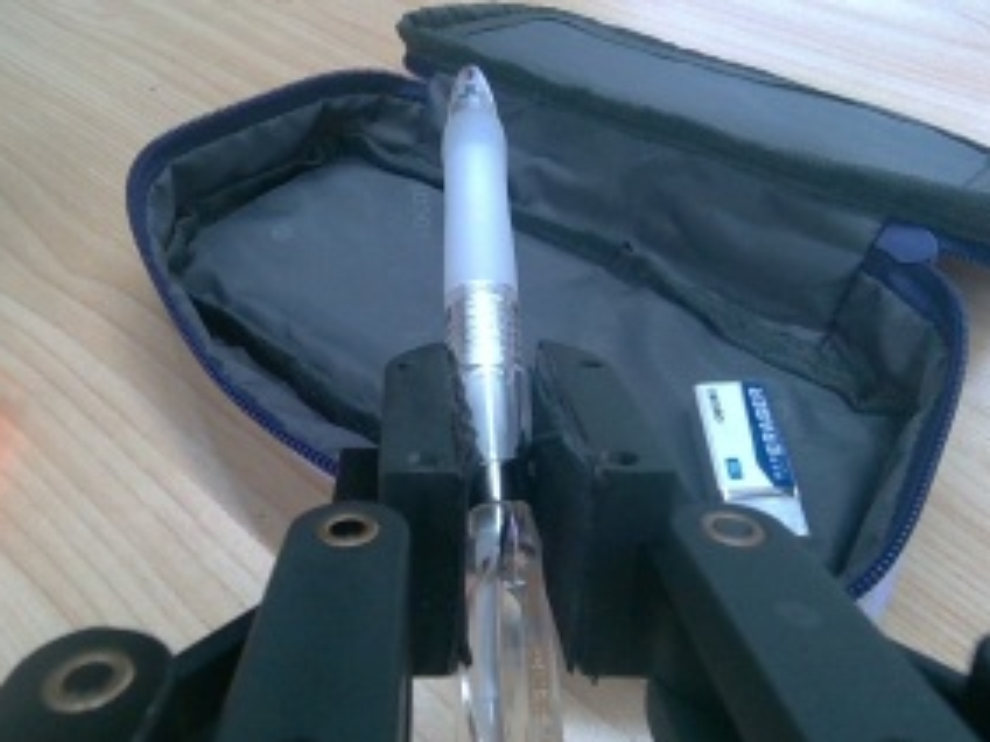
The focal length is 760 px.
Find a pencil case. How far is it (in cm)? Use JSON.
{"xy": [743, 208], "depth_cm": 21.5}
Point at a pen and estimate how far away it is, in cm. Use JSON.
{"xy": [508, 677], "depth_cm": 8.0}
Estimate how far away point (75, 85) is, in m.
0.334
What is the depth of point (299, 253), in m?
0.239
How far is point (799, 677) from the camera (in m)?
0.053
